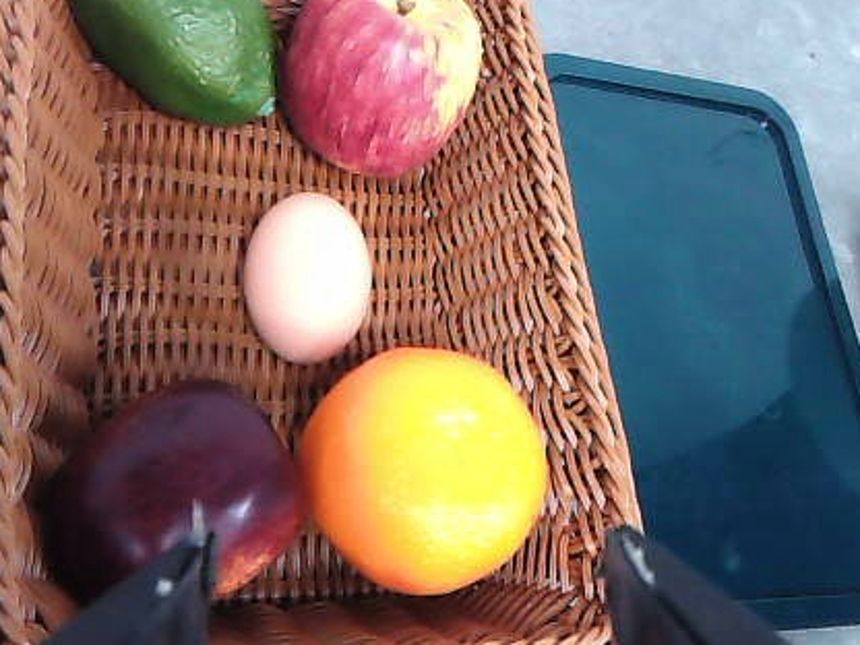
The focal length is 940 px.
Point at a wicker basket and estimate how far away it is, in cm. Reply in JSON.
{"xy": [44, 251], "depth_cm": 27.8}
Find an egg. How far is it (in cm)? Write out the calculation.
Location: (306, 275)
Edges: (309, 193), (309, 364)
Size in pixels = 364 - 193 = 171 px
Real size ≈ 5.9 cm
Depth = focal length · real size / size in pixels = 940 · 5.9 / 171 = 32.4 cm
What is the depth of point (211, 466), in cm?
24.8
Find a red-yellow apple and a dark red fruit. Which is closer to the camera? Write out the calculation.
Red-yellow apple: pixel (383, 67), depth ≈ 32.0 cm
Dark red fruit: pixel (170, 484), depth ≈ 24.2 cm
Comparison: 24.2 < 32.0
Answer: dark red fruit
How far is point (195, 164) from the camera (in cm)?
35.3
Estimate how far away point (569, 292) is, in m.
0.327
